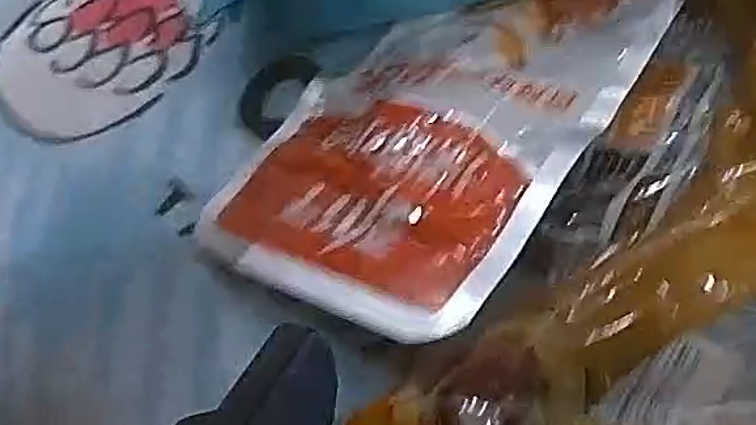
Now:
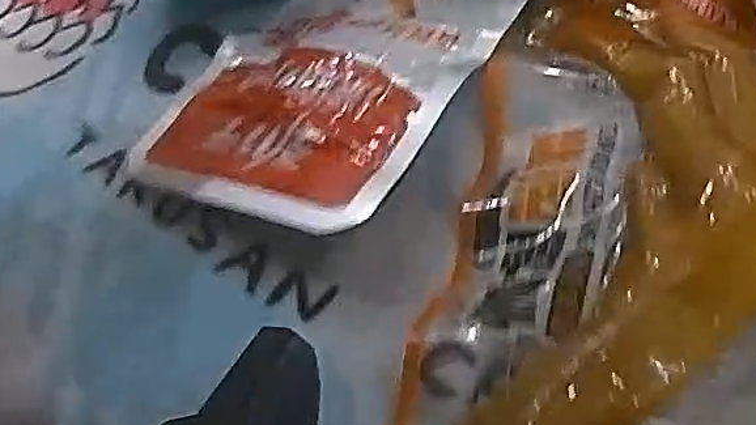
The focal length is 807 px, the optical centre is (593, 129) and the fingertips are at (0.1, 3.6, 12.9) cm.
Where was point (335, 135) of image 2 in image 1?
[429, 215]
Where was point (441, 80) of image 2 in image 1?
[555, 151]
